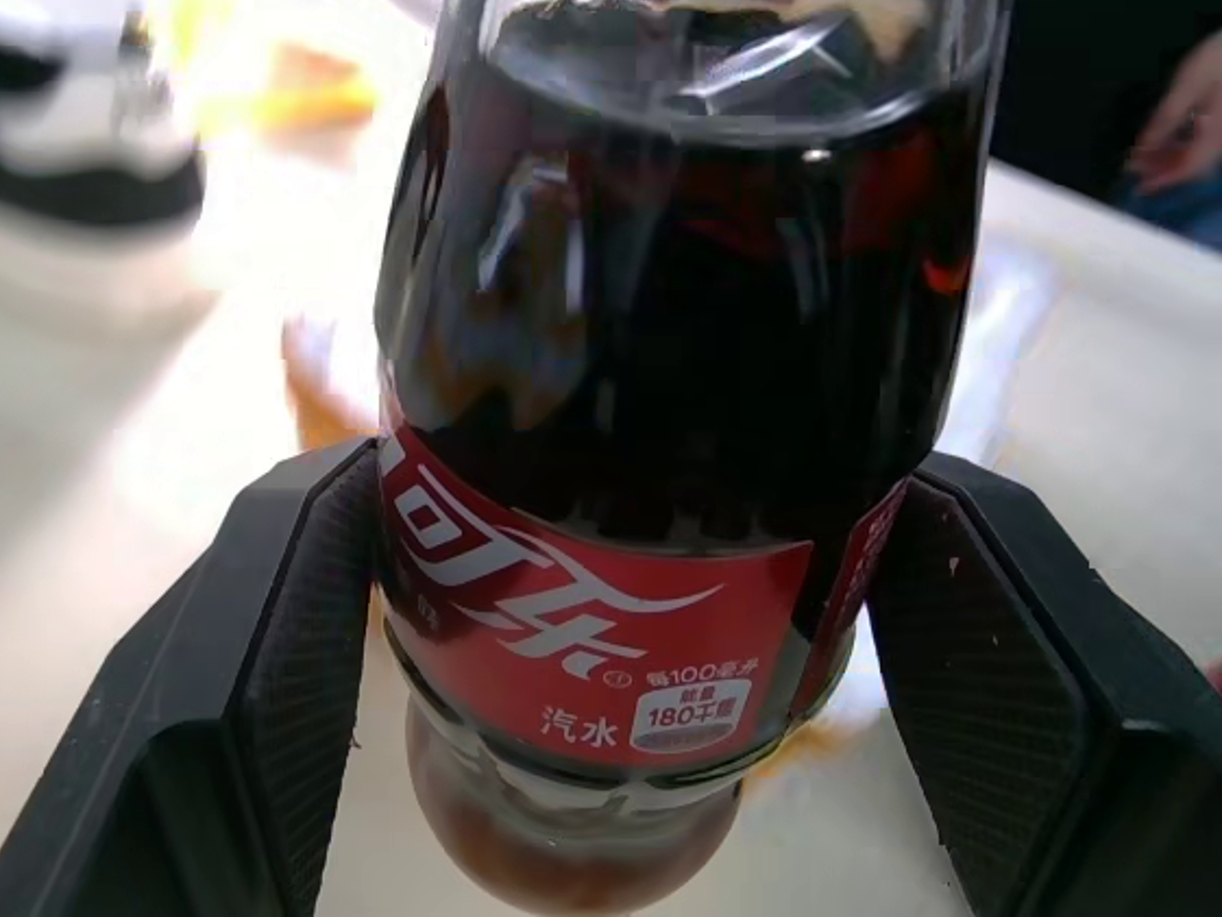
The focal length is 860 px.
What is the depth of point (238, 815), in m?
0.060
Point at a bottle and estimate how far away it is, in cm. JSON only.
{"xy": [702, 515], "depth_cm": 6.4}
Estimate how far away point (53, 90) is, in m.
0.265
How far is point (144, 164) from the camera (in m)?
0.283
